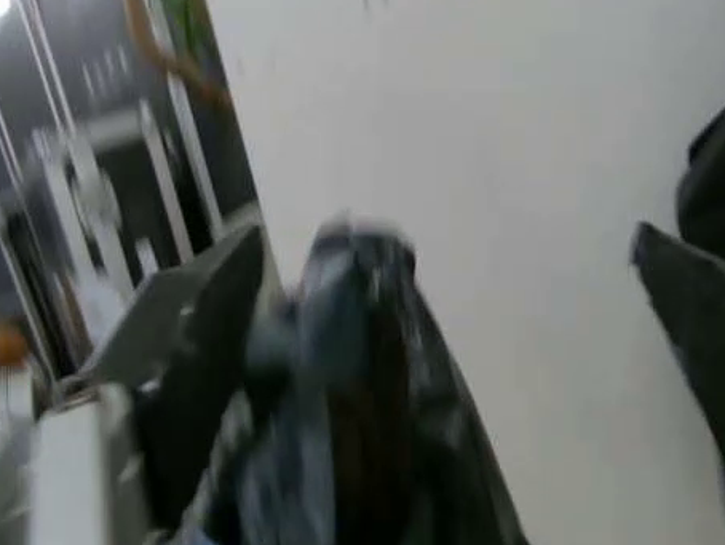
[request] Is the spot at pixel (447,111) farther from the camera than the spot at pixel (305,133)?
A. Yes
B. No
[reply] B. No
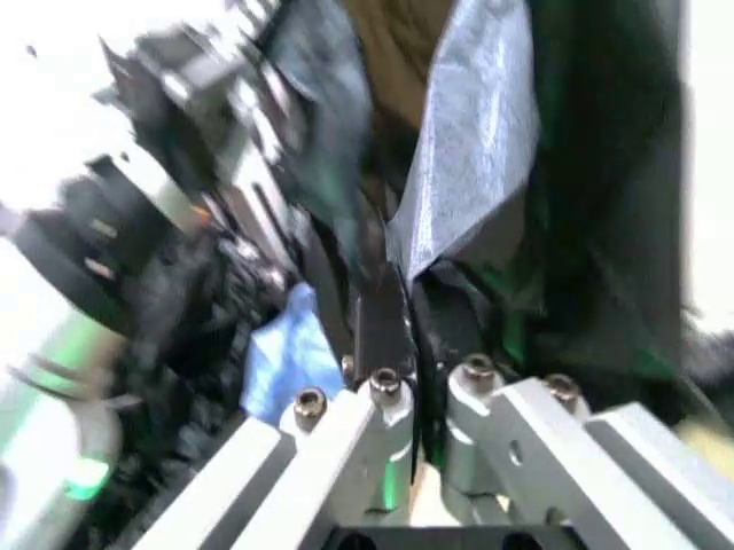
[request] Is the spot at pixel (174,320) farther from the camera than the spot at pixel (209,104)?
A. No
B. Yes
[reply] B. Yes
